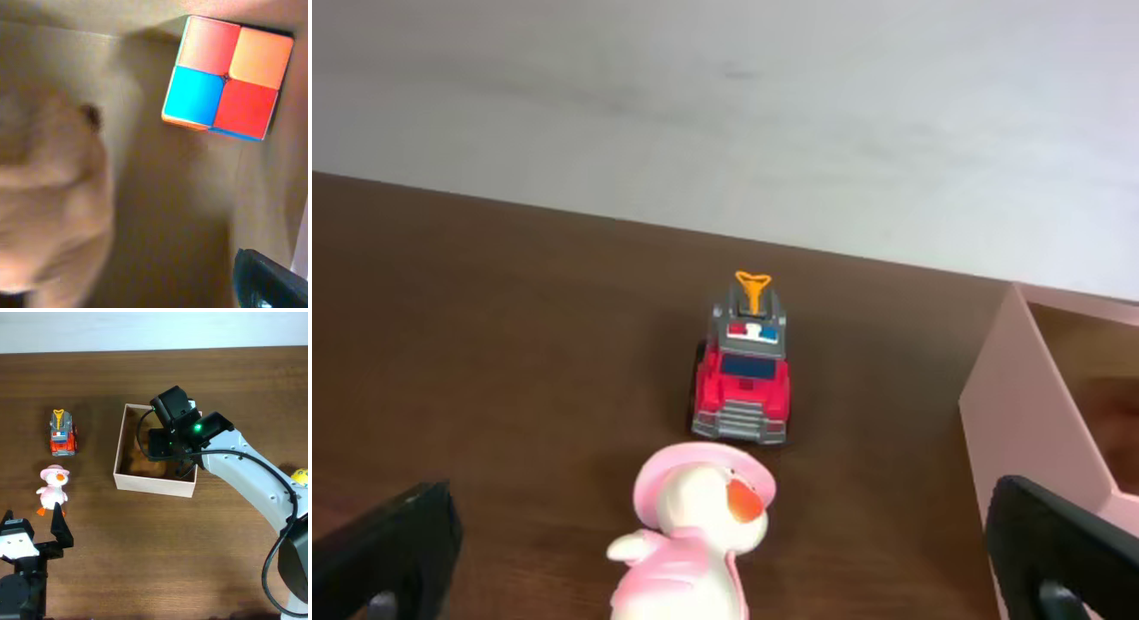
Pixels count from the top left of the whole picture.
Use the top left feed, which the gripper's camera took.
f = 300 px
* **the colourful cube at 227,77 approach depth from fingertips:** 7.4 centimetres
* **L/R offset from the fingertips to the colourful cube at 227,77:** right: 5.3 centimetres
